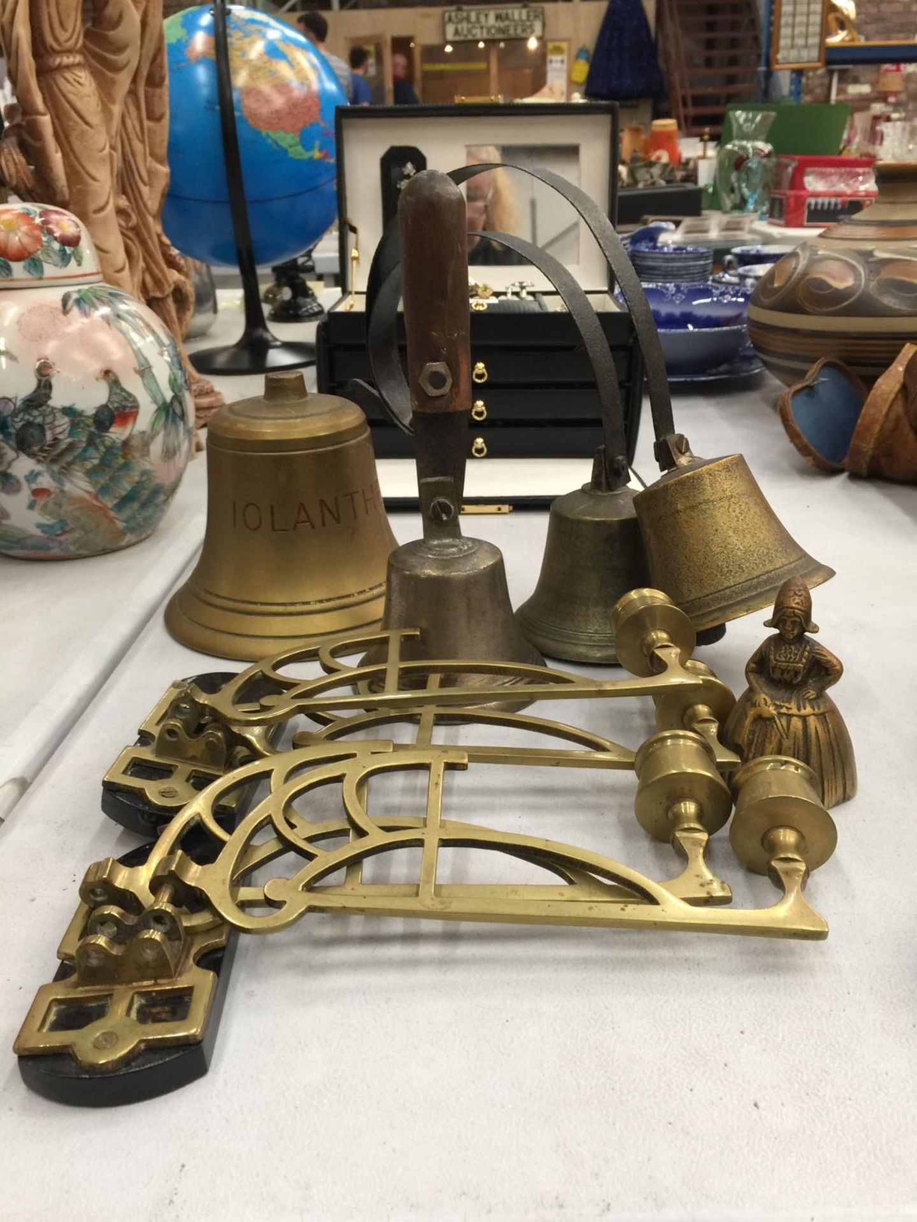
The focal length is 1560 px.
what is distance of the black jewellery box to the camera
(in cm)
142

Let me know the depth of the blue globe @ 265,137. (in cm)
147

How far away from the viewer does the brass bell @ 285,527 sit (cm)?
101

